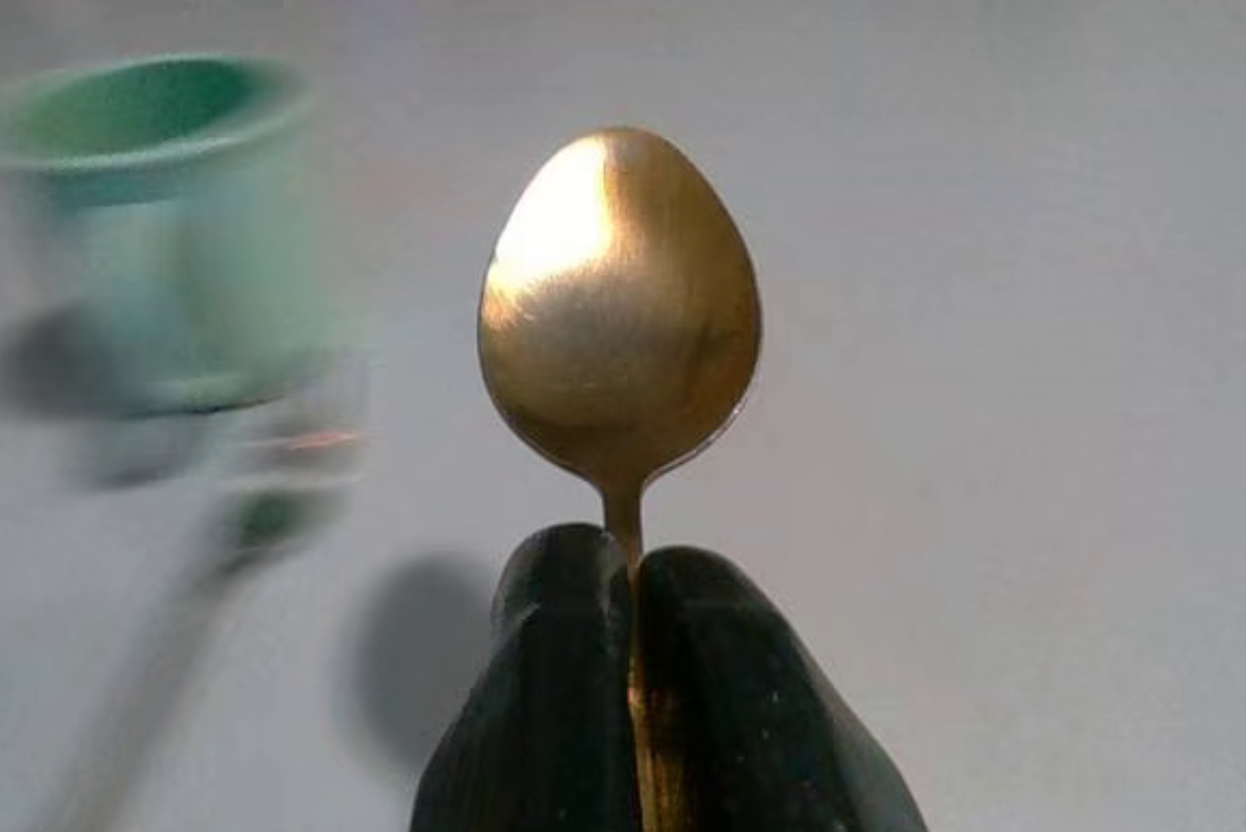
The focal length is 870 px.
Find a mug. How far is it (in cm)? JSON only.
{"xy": [160, 173], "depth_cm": 20.0}
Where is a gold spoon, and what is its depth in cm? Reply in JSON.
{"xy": [617, 317], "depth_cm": 13.1}
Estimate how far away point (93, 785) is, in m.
0.17
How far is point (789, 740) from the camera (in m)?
0.06
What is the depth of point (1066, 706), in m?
0.17
